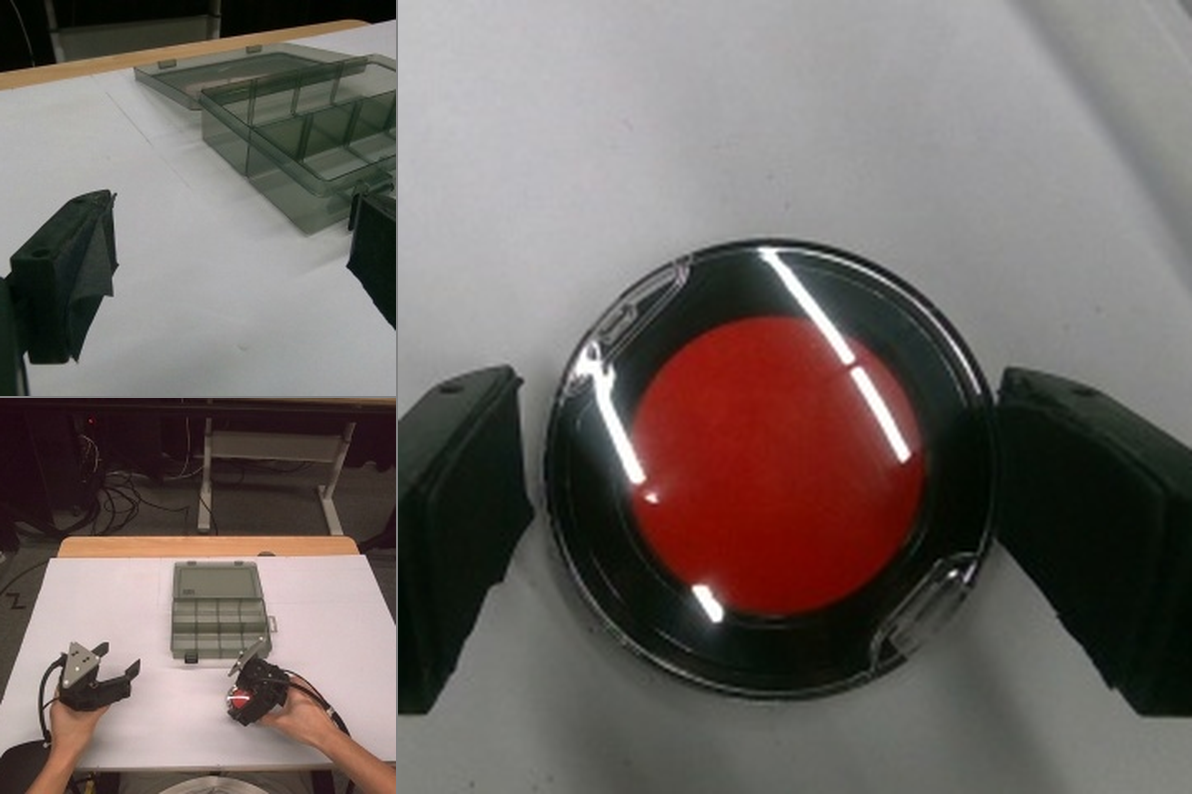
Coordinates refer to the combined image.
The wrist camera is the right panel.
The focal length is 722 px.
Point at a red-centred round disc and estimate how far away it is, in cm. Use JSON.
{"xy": [770, 464], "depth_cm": 9.7}
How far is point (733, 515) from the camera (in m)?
0.097
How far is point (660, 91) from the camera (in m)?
0.108
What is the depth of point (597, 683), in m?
0.104
